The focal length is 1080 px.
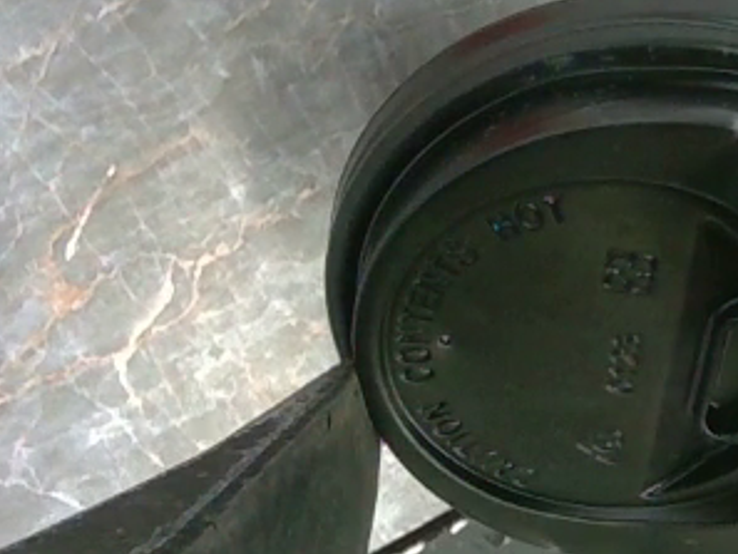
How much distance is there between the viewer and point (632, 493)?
138mm

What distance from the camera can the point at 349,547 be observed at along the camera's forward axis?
13.3 cm

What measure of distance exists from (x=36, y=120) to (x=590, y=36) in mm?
291

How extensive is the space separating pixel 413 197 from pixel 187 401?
292 millimetres

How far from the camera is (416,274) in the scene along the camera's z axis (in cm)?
12.9

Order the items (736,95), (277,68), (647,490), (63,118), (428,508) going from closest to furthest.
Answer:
(736,95) < (647,490) < (63,118) < (277,68) < (428,508)

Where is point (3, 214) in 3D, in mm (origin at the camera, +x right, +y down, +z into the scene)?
(-110, -20, 378)

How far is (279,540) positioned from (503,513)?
0.140 ft

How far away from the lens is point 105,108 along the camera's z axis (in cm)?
38.6

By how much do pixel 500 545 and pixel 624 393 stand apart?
1.144 feet

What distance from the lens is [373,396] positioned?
0.457ft

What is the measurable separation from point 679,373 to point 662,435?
0.01 meters

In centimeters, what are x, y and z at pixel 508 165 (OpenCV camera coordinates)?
(1.5, -1.2, 11.7)

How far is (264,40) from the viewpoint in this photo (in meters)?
0.40

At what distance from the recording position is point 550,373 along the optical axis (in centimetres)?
13.1

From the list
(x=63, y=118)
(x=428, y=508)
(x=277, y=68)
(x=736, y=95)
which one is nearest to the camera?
(x=736, y=95)

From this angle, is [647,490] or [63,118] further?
[63,118]

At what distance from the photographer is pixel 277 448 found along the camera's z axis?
0.12 metres

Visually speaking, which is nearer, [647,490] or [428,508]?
[647,490]

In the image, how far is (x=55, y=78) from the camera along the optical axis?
0.38m

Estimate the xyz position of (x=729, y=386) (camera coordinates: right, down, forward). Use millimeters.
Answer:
(43, 13, 125)

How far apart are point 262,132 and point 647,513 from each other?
0.29m

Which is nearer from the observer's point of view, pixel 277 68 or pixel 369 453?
pixel 369 453
